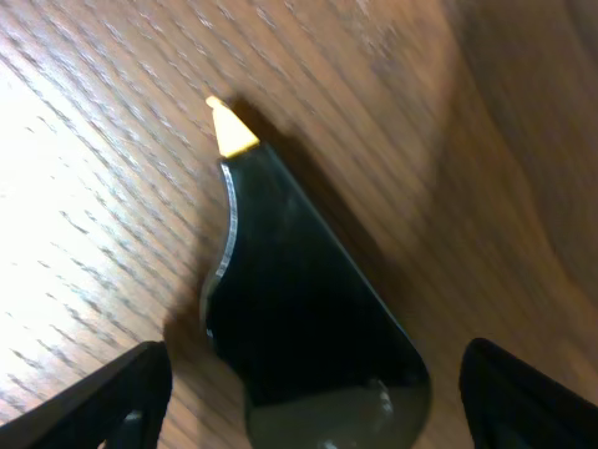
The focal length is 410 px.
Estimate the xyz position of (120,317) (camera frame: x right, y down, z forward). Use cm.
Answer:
(-4.4, 2.3, 10.0)

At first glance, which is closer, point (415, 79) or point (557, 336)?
point (415, 79)

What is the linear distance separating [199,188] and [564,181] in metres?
0.098

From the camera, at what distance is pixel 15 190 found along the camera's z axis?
0.292 ft

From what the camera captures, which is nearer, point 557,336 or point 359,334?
point 359,334

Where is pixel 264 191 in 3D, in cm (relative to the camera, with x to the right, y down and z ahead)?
(-0.7, -0.7, 8.4)

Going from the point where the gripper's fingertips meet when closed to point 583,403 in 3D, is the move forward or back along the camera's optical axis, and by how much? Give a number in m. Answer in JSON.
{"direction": "back", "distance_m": 0.037}

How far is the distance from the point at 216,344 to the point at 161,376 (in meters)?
0.015

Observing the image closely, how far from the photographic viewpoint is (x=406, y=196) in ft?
0.338

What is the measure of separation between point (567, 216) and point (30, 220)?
13.8 cm

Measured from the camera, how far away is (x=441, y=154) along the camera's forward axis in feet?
0.333

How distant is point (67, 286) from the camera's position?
9.6 centimetres

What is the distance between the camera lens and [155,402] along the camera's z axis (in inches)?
3.49

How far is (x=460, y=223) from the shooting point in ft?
0.353

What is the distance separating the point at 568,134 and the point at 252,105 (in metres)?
0.084

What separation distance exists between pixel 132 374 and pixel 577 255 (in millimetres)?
123

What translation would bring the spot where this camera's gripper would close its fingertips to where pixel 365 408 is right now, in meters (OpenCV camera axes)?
(0.013, 0.010, 0.002)

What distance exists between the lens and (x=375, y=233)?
4.11 inches

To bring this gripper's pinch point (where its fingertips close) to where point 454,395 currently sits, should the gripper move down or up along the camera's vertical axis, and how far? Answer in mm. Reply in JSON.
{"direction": "down", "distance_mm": 18}

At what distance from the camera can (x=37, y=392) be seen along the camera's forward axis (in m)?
0.102

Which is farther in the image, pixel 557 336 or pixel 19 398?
pixel 557 336

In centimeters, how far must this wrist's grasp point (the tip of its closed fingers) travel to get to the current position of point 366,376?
1.3

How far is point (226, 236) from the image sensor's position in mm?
99

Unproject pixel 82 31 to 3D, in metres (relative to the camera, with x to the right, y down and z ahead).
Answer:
(-0.044, -0.039, 0.083)

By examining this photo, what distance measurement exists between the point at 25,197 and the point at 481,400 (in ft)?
0.344
